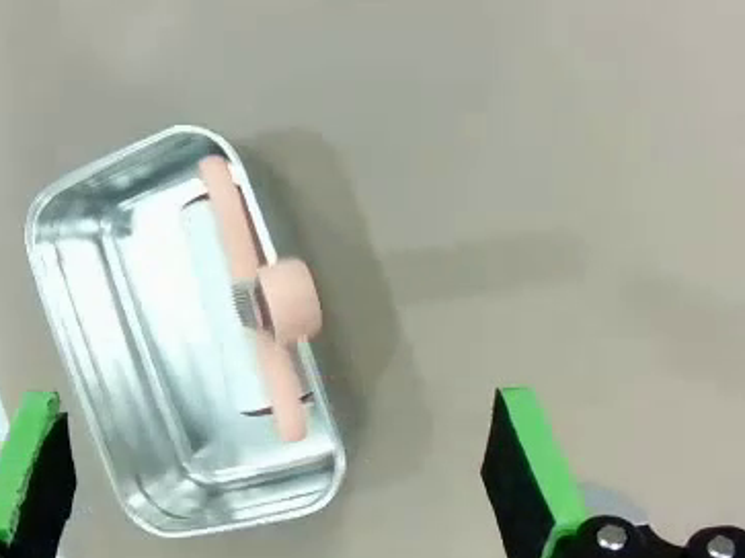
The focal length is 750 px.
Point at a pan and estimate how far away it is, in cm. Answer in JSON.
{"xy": [183, 331], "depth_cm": 40.0}
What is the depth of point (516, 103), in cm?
33.0
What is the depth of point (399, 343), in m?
0.357
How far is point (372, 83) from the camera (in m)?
0.355
